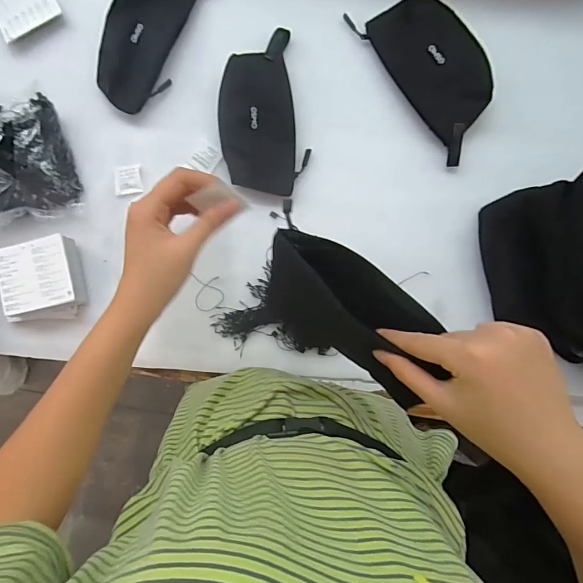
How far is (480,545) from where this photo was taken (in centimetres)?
79.2

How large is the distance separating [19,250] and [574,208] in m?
0.684

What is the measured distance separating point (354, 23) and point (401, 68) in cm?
9.0

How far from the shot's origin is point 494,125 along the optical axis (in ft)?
1.895

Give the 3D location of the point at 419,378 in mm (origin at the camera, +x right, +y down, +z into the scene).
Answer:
(88, 61, 289)

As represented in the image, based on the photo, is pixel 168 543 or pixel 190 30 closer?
pixel 168 543

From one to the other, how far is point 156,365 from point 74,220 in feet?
0.804

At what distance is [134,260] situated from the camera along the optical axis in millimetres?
318

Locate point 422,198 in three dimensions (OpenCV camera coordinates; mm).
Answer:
(177, -124, 588)

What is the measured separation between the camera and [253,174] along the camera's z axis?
22.40 inches

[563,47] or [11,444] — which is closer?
[11,444]

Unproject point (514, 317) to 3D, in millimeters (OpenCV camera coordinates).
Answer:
(298, 38, 577)

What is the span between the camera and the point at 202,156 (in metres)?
0.578

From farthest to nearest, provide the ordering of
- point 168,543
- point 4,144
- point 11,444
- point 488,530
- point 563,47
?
1. point 488,530
2. point 563,47
3. point 4,144
4. point 11,444
5. point 168,543

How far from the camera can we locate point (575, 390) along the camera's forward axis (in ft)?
1.793

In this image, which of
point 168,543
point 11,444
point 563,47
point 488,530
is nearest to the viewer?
point 168,543

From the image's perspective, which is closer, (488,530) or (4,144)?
(4,144)

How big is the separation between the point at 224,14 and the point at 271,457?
592 millimetres

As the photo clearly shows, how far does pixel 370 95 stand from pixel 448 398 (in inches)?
18.08

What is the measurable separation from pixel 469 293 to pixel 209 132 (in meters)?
0.405

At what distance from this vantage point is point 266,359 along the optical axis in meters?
0.554

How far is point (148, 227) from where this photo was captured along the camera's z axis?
12.33 inches

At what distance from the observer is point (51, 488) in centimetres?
32.3
